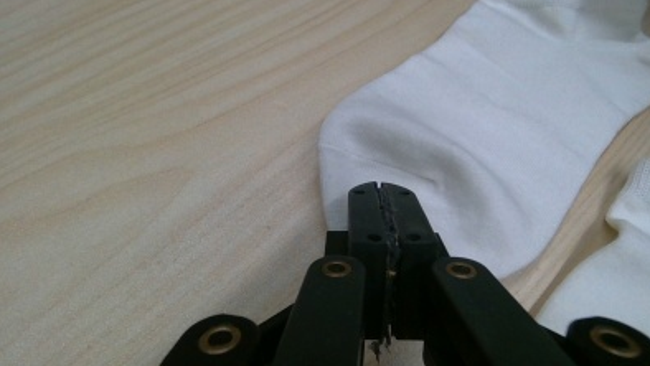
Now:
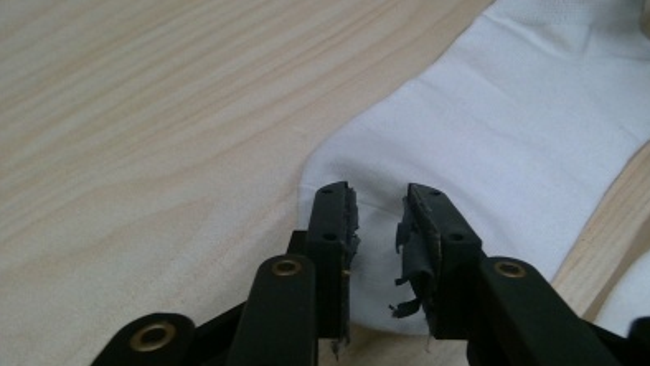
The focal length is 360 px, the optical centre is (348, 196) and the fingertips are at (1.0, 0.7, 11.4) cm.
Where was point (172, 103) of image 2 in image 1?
[154, 73]
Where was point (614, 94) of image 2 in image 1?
[601, 73]
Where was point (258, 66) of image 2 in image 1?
[242, 42]
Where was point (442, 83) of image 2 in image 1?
[445, 58]
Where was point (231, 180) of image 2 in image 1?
[212, 149]
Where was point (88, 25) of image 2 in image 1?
out of view
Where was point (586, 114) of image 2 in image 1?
[575, 91]
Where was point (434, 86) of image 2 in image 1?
[437, 61]
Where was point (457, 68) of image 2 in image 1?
[459, 46]
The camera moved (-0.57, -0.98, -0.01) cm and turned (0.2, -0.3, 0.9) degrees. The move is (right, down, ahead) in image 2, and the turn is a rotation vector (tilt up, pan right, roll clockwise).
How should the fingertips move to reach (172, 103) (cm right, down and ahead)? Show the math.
Match in image 1: (154, 73)
Lens distortion: small
Without the rotation = (154, 73) rotated by (-0.2, 0.3, -0.9) degrees = (155, 78)
Shift in y = 78 − 103 = -25 px
Pixels from centre = 78 − 196 = -118 px
Depth = (focal length × move down − pixels from centre × move ahead) ÷ shift = (360 × (-0.98) − (-118) × (-0.01)) ÷ (-25) = (-352.8 − 1.18) ÷ (-25) = -353.98 ÷ (-25) = 14.2 cm
Right of the camera = (x − centre x) × depth ÷ focal length = (172 − 348) × 14.2 ÷ 360 = -6.9 cm
Down from the camera = (y − centre y) × depth ÷ focal length = (103 − 196) × 14.2 ÷ 360 = -3.7 cm
From the fingertips = (right, down, depth) − fingertips = (-6.9, -3.7, 14.2) − (1.0, 0.7, 11.4) = (-7.9, -4.4, 2.8) cm
Is that point where the fingertips would close? no
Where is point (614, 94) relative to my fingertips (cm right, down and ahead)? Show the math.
Match in image 1: (601, 73)
Lens distortion: small
Without the rotation = (601, 73) rotated by (-0.2, 0.3, -0.9) degrees = (602, 70)
Shift in y = 70 − 94 = -24 px
Pixels from centre = 70 − 196 = -126 px
Depth = (focal length × move down − pixels from centre × move ahead) ÷ shift = (360 × (-0.98) − (-126) × (-0.01)) ÷ (-24) = (-352.8 − 1.26) ÷ (-24) = -354.06 ÷ (-24) = 14.8 cm
Right of the camera ≈ 11.1 cm
Down from the camera ≈ -4.2 cm
From the fingertips = (right, down, depth) − fingertips = (11.1, -4.2, 14.8) − (1.0, 0.7, 11.4) = (10.1, -4.9, 3.4) cm
Is that point where the fingertips would close? no
